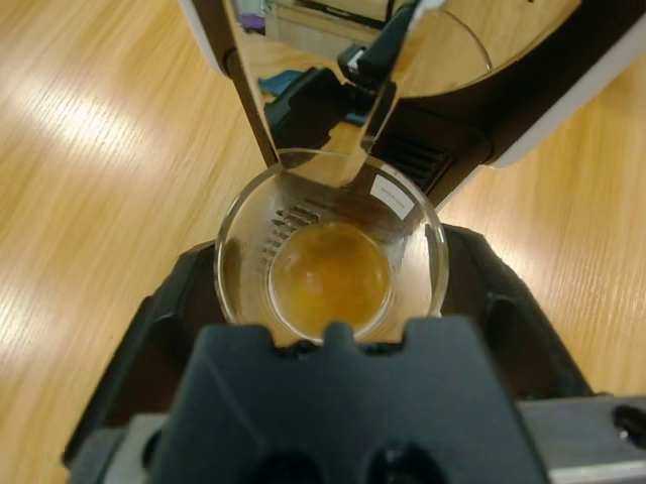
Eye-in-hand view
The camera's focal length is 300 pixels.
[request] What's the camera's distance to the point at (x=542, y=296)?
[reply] 202 millimetres
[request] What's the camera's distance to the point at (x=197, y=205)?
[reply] 206 millimetres
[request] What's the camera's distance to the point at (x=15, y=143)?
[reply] 210 millimetres
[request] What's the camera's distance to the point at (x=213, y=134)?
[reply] 217 millimetres
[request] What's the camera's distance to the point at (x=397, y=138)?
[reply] 97 millimetres
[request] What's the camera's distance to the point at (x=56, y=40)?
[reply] 228 millimetres
